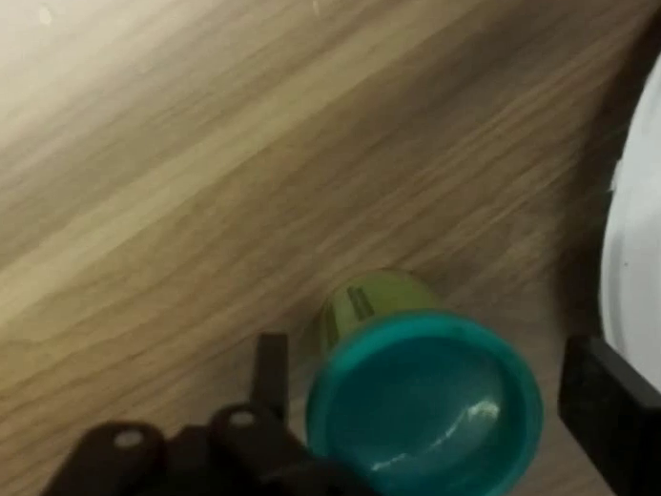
Input: What distance is the surface at [629, 189] from the camera at?
A. 5.1 centimeters B. 17.6 centimeters C. 9.4 centimeters D. 32.7 centimeters
Output: B
Input: Can you tell me which is farther away, the surface at [188, 331] or the surface at [104, 441]?
A. the surface at [104, 441] B. the surface at [188, 331]
Output: B
Input: The surface at [629, 189] to the surface at [582, 377], how far?
A. 1.5 centimeters B. 5.1 centimeters C. 2.8 centimeters
Output: B
Input: What is the direct line distance between the surface at [234, 113] and the surface at [526, 395]?
A. 15.5 centimeters B. 9.9 centimeters
Output: B
